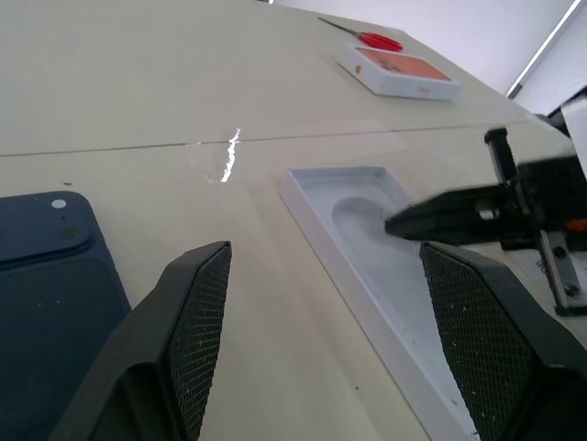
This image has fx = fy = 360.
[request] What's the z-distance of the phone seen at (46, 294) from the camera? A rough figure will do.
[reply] That's 14 cm.
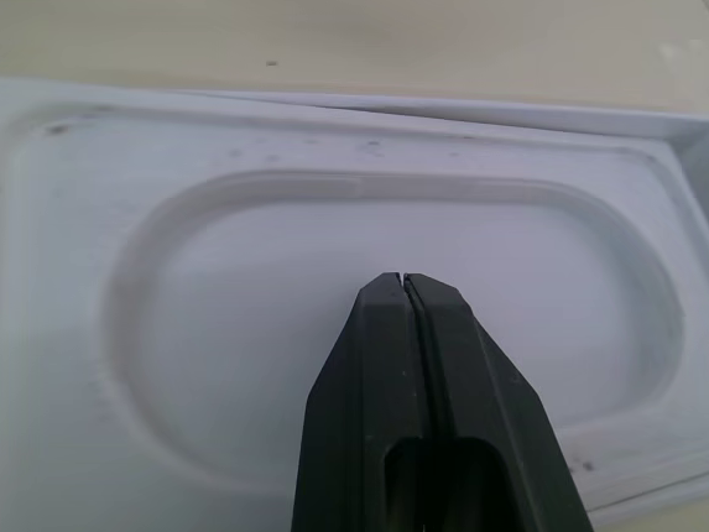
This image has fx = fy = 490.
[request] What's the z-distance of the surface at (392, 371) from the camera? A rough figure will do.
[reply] That's 6 cm.
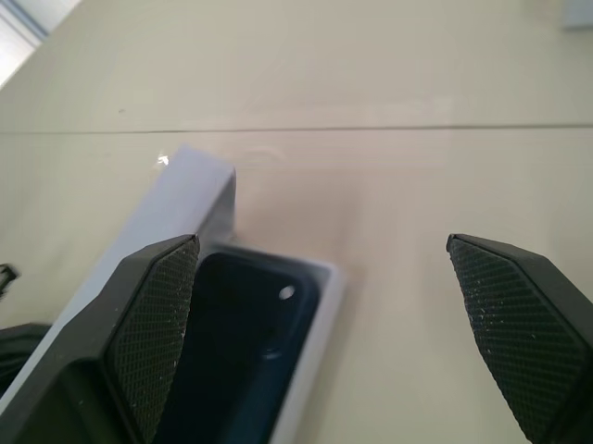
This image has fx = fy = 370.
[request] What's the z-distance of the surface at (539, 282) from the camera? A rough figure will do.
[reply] That's 7 cm.
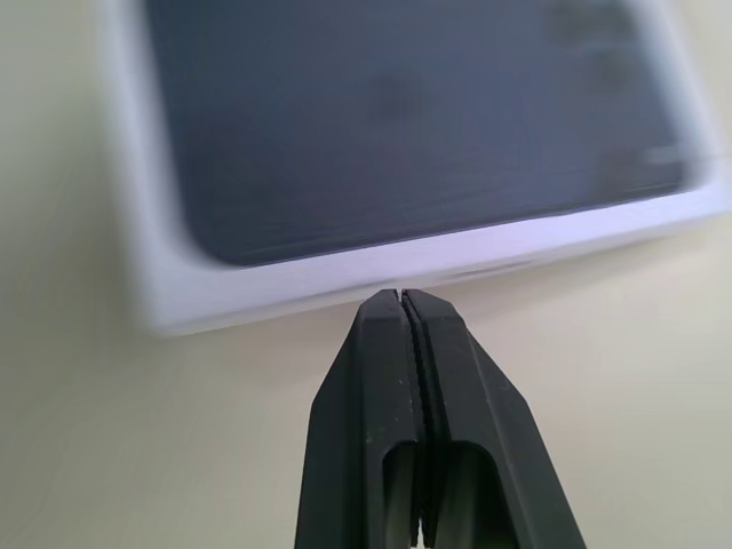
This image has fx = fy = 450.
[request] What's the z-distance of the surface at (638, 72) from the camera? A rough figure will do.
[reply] That's 16 cm.
